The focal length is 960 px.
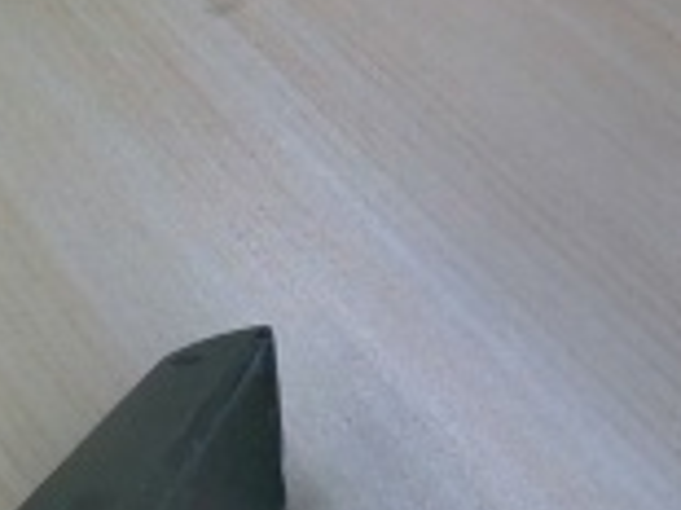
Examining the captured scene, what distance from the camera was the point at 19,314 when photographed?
0.419 feet

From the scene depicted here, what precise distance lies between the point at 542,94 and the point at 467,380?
4.6 centimetres

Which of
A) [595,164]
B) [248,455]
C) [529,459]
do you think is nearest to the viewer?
[248,455]

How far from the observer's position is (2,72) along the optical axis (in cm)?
15.4

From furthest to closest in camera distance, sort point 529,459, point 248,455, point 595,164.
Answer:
1. point 595,164
2. point 529,459
3. point 248,455

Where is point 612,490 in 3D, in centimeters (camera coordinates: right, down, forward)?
(3.0, 2.6, 10.1)

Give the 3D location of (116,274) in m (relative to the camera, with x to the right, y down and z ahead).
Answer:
(-0.028, 0.003, 0.129)

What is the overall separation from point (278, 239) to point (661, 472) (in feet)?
0.19

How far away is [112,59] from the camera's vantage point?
152 mm

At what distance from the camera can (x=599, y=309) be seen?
11.4cm

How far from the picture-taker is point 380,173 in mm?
131

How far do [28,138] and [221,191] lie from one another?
0.100 feet

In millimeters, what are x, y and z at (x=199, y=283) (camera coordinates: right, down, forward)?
(-17, 4, 126)

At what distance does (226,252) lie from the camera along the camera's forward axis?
128 mm

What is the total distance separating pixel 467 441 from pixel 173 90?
0.231 ft

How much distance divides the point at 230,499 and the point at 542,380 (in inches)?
1.79

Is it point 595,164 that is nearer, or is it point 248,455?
point 248,455

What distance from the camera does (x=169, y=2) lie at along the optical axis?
0.517ft

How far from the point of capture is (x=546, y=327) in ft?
0.37

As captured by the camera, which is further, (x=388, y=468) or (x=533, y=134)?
(x=533, y=134)

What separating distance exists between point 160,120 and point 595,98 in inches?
2.42

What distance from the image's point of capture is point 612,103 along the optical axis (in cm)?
13.2

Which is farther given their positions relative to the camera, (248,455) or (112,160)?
(112,160)
